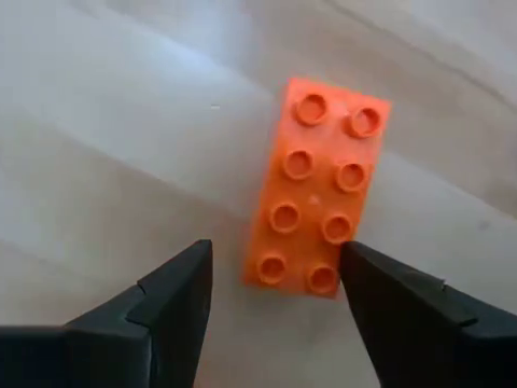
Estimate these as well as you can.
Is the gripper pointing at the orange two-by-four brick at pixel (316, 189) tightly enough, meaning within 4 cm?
Yes
